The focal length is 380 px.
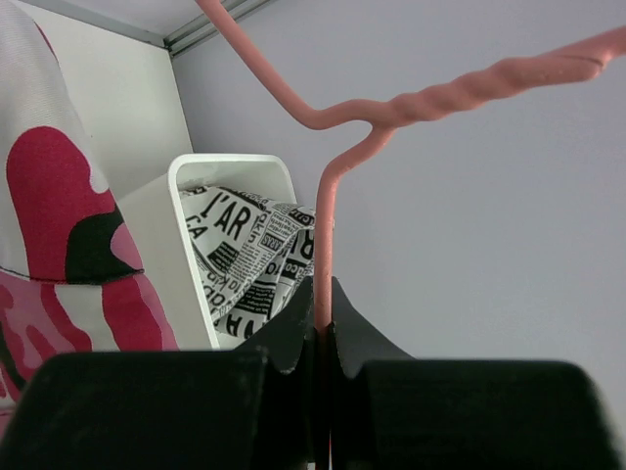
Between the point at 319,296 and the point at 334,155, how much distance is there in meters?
0.569

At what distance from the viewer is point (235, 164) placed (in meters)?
0.582

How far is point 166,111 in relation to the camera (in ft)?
2.248

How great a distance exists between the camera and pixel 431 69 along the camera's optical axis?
1.871 ft

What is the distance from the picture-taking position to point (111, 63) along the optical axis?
60.1cm

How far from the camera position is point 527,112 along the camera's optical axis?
525mm

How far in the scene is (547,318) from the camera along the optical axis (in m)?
0.556

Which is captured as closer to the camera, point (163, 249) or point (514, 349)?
point (163, 249)

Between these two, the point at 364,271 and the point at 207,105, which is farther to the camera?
the point at 207,105

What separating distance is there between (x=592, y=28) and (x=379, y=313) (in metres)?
0.505

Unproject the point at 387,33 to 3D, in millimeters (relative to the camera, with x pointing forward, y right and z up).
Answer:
(588, 108, 313)

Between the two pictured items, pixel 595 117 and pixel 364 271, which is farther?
pixel 364 271

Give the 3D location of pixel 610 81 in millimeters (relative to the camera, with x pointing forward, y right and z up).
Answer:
(481, 373, 196)

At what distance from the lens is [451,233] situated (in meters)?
0.598

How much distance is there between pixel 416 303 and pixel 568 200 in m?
0.271

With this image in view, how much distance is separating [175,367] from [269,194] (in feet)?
2.171

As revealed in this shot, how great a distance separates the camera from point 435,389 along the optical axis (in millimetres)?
32
